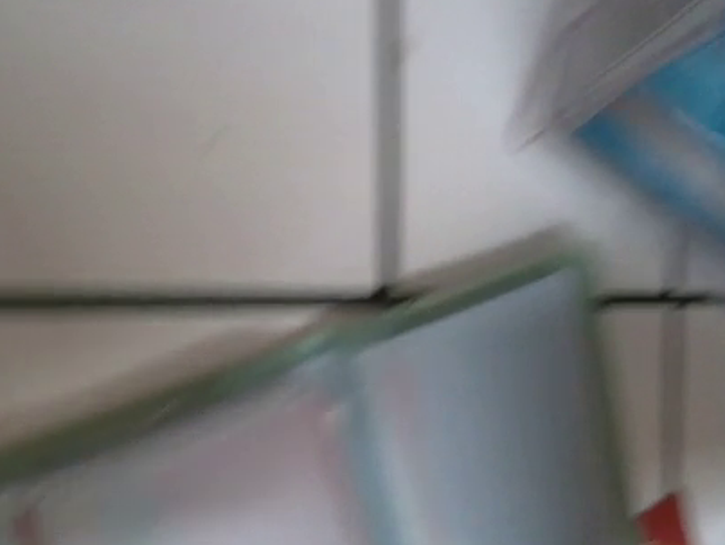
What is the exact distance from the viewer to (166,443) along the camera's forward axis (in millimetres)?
131

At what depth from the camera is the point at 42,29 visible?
0.400 ft

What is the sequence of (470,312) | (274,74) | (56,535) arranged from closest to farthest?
(56,535) → (274,74) → (470,312)

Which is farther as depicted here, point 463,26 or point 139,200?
point 463,26

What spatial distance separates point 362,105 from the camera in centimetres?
15.9

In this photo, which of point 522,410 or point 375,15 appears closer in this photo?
point 375,15

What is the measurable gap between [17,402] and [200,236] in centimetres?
4.5

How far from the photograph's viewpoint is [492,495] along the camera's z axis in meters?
0.17

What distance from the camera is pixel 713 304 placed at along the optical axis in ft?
0.74

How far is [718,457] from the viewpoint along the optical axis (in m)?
0.23

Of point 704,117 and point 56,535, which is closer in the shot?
point 56,535

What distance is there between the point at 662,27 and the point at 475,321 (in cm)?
7.4

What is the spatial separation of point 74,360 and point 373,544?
0.255 ft

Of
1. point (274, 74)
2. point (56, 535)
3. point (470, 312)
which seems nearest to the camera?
point (56, 535)

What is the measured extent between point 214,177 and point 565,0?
0.11 meters

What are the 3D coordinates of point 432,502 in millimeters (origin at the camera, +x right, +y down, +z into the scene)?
(16, 54, 165)

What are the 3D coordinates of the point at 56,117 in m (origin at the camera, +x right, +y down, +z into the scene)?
(-0.054, -0.027, 0.123)

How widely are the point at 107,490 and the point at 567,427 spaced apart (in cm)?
12.0

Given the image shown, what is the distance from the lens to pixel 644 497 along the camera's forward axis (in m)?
0.21

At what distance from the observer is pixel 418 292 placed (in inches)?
6.49

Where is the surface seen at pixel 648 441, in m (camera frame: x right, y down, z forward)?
(0.081, 0.048, 0.208)

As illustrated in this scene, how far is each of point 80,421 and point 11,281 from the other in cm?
2.8

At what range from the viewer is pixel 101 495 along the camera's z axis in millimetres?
123
